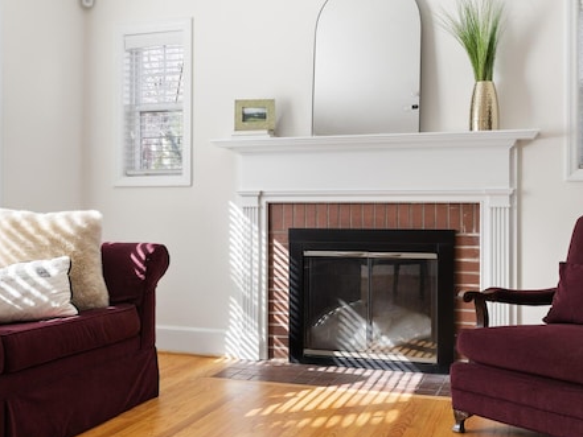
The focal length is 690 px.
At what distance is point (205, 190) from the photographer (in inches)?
183

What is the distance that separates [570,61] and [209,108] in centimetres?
225

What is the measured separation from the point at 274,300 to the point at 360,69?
155 cm

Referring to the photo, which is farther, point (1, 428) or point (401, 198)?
point (401, 198)

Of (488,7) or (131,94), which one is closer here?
(488,7)

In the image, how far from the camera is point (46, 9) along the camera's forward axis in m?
4.60

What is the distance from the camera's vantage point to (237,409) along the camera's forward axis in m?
3.30

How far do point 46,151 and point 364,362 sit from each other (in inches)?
97.9

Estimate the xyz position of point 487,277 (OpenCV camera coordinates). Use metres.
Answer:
(1.13, 0.34, 3.99)

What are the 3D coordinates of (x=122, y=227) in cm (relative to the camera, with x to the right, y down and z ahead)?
(-119, 7, 487)

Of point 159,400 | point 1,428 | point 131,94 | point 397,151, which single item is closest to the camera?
point 1,428

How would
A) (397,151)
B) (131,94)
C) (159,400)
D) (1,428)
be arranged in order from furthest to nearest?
(131,94), (397,151), (159,400), (1,428)

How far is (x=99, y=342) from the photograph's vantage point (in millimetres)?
3067

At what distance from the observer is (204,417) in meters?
3.17

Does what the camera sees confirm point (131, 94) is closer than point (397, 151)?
No

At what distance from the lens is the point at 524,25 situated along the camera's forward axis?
157 inches

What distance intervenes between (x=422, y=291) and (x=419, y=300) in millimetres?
58

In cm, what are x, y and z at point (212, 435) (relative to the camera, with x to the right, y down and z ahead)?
(-33, 91, 291)

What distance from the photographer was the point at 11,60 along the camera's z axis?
4311mm

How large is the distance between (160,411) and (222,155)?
1.88 meters

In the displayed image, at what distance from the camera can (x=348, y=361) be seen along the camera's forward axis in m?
4.28

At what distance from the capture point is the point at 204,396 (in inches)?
140

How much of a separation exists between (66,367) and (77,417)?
228 millimetres
